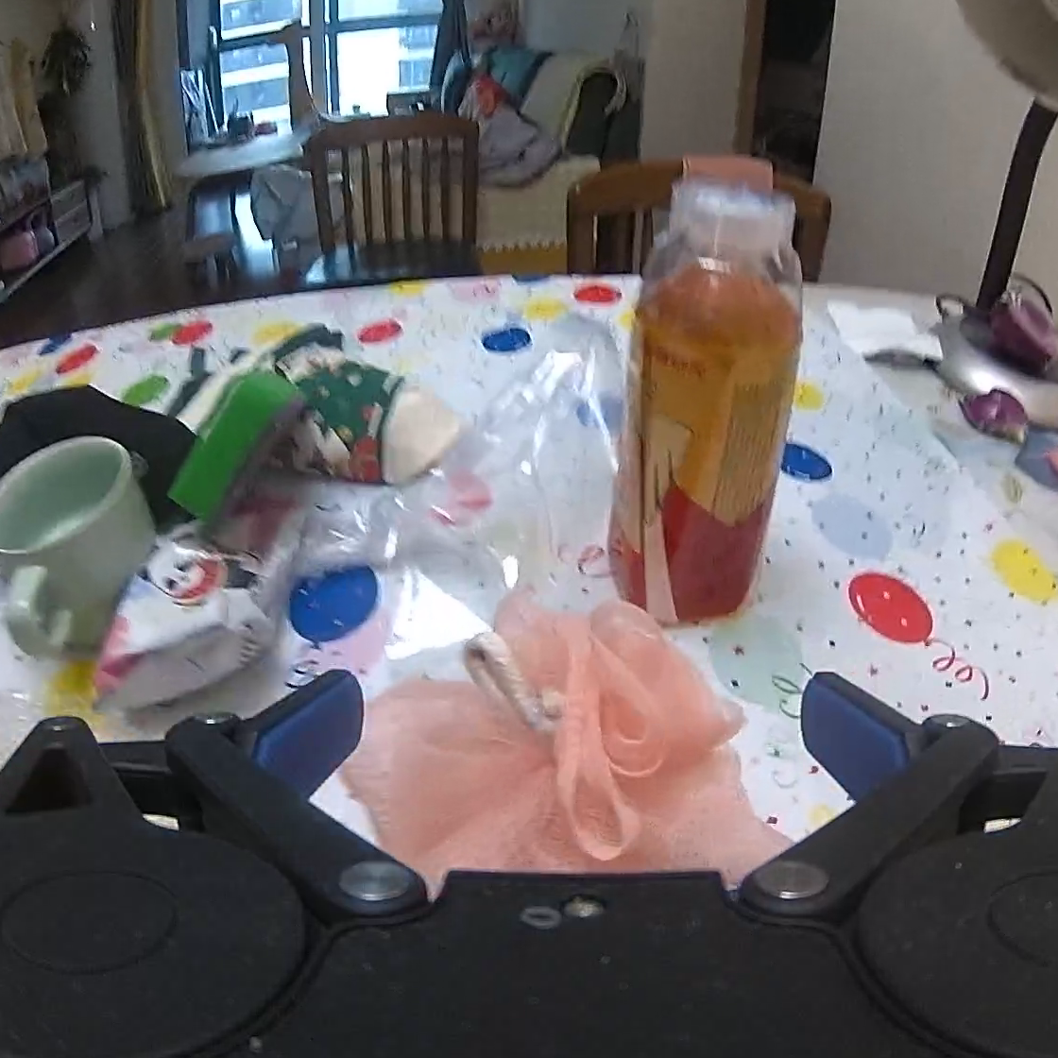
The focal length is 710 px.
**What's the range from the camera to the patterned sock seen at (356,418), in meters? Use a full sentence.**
The estimated depth of the patterned sock seen at (356,418) from the camera is 0.373 m.

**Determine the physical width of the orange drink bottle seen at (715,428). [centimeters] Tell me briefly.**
The orange drink bottle seen at (715,428) measures 6.4 cm across.

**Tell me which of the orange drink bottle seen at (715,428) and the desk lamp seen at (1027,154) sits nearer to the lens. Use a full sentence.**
Weighing the orange drink bottle seen at (715,428) against the desk lamp seen at (1027,154) for camera distance, the nearer is the orange drink bottle.

